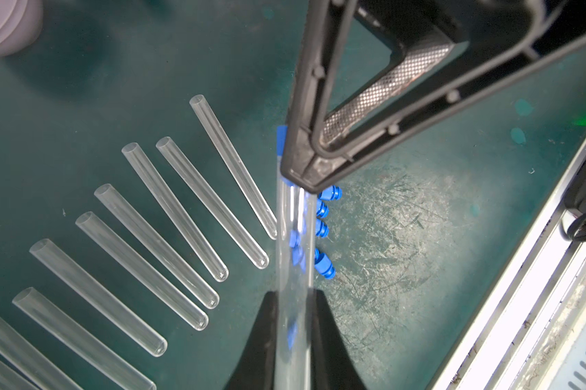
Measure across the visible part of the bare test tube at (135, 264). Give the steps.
Real size ≈ 15.4 cm
Endpoints: (81, 215), (205, 327)
Size in the image = √((205 - 81)² + (327 - 215)²) = 167 px
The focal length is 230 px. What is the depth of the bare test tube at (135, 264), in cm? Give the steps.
Depth = focal length × real size / size in the image = 230 × 15.4 / 167 = 21.2 cm
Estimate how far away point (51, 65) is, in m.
0.225
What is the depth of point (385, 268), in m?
0.226
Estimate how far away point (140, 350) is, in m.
0.213
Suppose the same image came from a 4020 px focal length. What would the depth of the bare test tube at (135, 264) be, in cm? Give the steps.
Depth = focal length × real size / size in the image = 4020 × 15.4 / 167 = 370.7 cm
